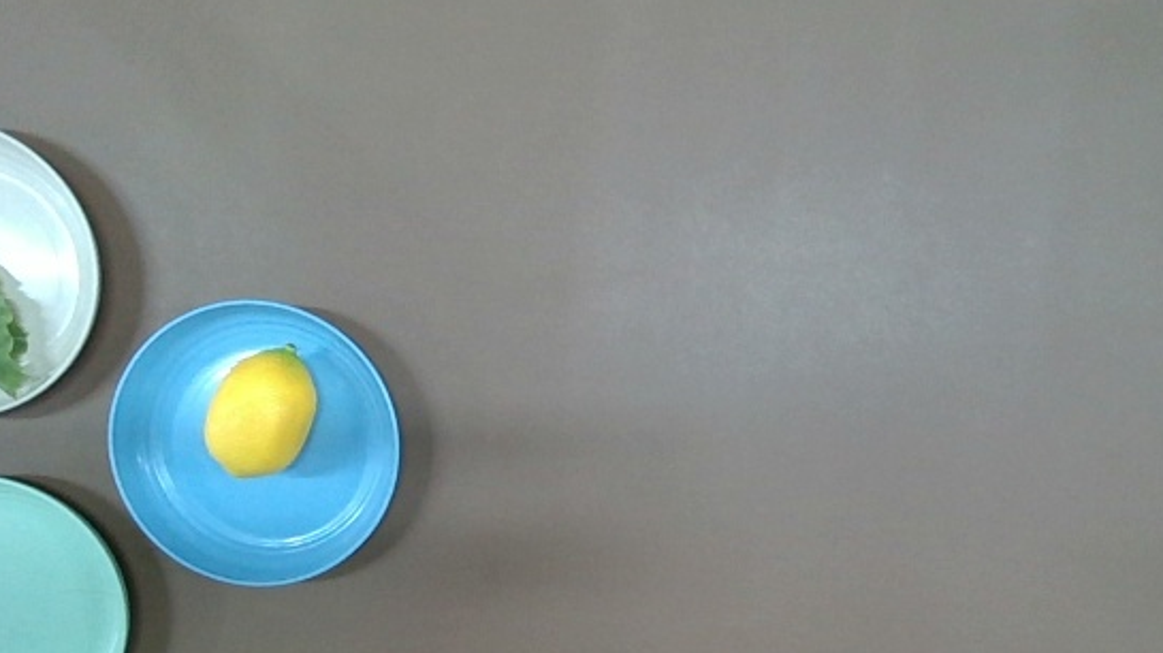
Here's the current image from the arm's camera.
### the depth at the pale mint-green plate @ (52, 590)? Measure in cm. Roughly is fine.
The camera is 58 cm from the pale mint-green plate @ (52, 590).

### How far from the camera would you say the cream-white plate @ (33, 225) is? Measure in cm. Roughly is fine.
Maybe 56 cm.

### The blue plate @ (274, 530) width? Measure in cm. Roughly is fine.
Somewhere near 20 cm.

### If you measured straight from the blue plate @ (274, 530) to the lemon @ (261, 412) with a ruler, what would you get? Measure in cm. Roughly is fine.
Just about 10 cm.

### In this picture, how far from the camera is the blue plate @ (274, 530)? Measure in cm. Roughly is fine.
About 59 cm from the camera.

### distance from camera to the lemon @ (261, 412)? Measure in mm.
Maybe 526 mm.

